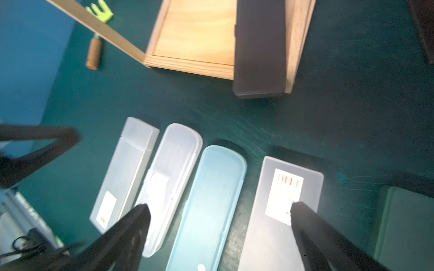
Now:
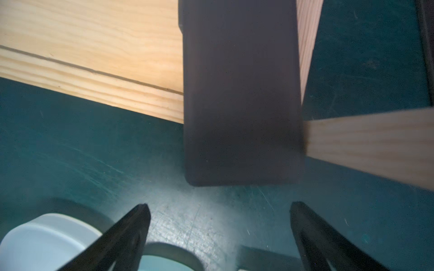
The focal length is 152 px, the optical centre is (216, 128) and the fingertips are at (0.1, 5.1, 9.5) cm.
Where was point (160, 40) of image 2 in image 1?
[227, 44]
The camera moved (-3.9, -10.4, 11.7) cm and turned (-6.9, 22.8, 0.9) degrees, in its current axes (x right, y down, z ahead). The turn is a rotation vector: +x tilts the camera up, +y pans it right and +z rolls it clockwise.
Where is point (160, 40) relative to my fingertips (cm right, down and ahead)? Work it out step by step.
In image 1: (227, 44)
Lens distortion: small, but non-square pixels can throw off triangulation
Depth by eye ≈ 11.9 cm
Right of the camera ≈ -4.4 cm
Down from the camera ≈ -6.4 cm
From the fingertips = (right, down, depth) − fingertips = (-4.4, -6.4, 11.9) − (0.1, 5.1, 9.5) = (-4.5, -11.5, 2.4) cm
Between the fingers? no
